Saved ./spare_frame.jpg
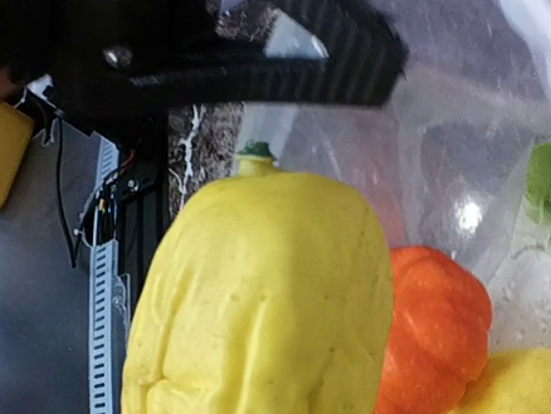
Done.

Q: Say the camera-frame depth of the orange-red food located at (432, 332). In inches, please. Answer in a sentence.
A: The range from the camera to the orange-red food located at (432, 332) is 5.9 in.
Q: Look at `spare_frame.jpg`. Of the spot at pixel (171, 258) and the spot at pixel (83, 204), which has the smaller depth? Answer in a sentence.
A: Between the spot at pixel (171, 258) and the spot at pixel (83, 204), the one that comes first in depth is the spot at pixel (171, 258).
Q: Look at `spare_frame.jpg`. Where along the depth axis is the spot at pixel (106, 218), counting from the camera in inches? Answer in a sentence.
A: Looking through the camera, the spot at pixel (106, 218) is about 20.2 in away.
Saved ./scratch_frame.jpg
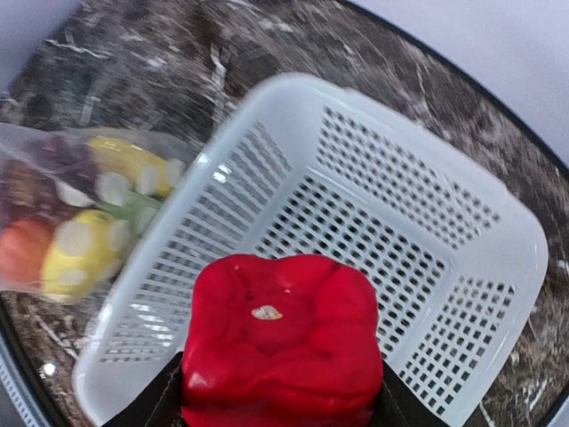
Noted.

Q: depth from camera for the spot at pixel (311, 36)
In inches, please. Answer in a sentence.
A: The distance from the camera to the spot at pixel (311, 36) comes out to 13.9 in.
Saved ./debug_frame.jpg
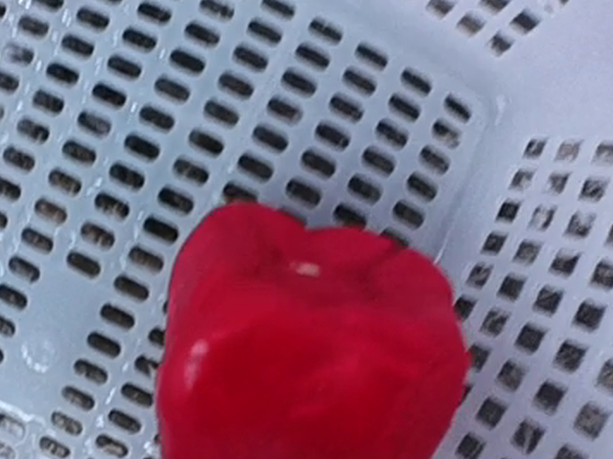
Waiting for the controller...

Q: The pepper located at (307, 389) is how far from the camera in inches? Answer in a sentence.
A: The image puts the pepper located at (307, 389) at a depth of 4.1 in.
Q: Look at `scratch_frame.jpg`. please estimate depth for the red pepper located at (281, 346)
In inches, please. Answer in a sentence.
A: From the look of it, the red pepper located at (281, 346) is 3.0 in from the camera.
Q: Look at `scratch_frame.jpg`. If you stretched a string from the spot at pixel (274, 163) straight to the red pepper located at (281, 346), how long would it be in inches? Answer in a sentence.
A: From the spot at pixel (274, 163) to the red pepper located at (281, 346) it is 8.3 in.
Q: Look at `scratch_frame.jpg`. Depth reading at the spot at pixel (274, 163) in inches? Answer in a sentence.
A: In camera coordinates, the spot at pixel (274, 163) has a depth of 10.7 in.
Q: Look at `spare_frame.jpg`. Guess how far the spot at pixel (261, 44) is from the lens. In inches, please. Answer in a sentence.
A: The camera is separated from the spot at pixel (261, 44) by 4.2 in.
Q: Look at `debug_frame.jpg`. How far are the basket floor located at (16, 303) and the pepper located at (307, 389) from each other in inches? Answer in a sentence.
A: The Euclidean distance from the basket floor located at (16, 303) to the pepper located at (307, 389) measures 4.0 in.
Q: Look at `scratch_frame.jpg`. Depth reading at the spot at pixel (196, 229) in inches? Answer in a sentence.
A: Looking through the camera, the spot at pixel (196, 229) is about 9.4 in away.
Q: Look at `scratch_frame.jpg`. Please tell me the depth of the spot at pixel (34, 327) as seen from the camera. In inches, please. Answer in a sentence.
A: Measured from the camera, the spot at pixel (34, 327) is 13.2 in away.
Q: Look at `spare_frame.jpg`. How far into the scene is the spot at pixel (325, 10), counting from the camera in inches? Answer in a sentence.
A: Along the camera's viewing axis, the spot at pixel (325, 10) is 3.1 in out.
